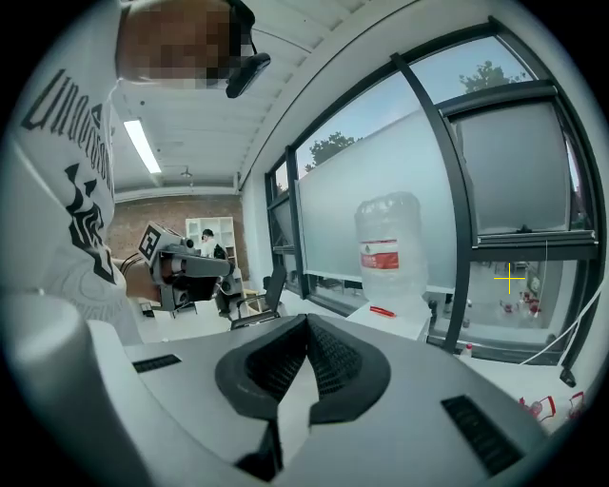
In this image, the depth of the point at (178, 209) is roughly 2.51 meters.
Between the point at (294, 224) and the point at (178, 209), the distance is 2.79 meters.
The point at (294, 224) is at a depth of 1.91 meters.
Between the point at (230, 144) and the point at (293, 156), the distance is 1.11 meters.
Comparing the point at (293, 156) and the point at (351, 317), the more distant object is the point at (293, 156).
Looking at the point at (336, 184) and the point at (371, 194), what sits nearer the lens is the point at (371, 194).
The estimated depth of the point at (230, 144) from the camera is 1.90 meters.
